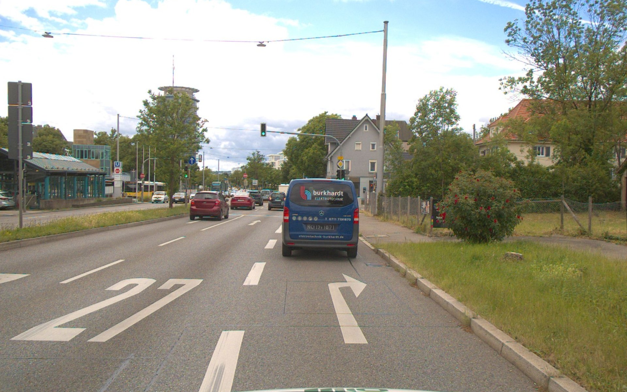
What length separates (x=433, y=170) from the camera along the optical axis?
1247 inches

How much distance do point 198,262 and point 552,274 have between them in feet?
23.1

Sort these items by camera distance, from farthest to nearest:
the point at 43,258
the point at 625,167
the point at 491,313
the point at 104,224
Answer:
1. the point at 625,167
2. the point at 104,224
3. the point at 43,258
4. the point at 491,313

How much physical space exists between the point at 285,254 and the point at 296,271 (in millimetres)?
2132

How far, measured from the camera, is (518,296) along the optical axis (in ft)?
22.1

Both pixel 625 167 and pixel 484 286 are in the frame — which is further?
pixel 625 167

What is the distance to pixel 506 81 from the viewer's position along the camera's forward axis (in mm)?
38889

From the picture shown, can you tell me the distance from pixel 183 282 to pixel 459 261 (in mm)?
5115

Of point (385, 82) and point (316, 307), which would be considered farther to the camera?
point (385, 82)

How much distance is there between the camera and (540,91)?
38.0 meters

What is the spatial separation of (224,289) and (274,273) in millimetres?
1812

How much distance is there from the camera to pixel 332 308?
721cm

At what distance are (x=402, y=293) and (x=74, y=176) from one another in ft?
172

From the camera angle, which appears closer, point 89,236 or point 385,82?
point 89,236

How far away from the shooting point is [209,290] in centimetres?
841

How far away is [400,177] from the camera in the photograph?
3238cm

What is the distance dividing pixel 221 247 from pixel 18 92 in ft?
22.4

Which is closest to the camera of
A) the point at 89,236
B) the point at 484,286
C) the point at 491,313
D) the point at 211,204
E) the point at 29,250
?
the point at 491,313

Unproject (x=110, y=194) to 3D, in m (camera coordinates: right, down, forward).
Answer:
(-24.53, 0.14, 62.20)

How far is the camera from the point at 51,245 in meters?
14.0

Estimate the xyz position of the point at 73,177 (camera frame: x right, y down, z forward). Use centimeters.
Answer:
(-2231, -131, 4806)

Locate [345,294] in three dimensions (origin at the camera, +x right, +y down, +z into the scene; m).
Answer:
(0.41, 1.51, 8.23)

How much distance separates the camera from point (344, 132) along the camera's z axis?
3091 inches
